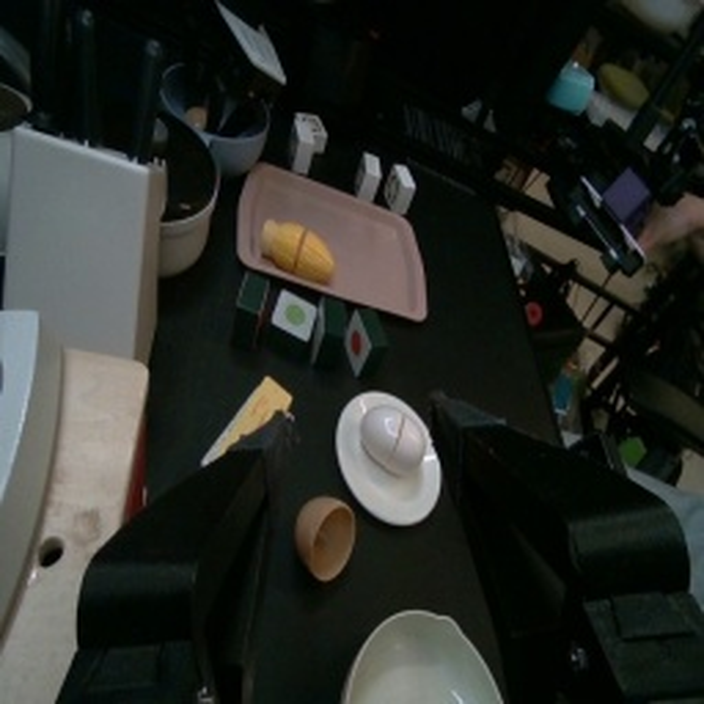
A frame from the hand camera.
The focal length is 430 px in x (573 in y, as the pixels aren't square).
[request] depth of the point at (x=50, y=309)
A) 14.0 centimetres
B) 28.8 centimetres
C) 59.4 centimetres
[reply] B)
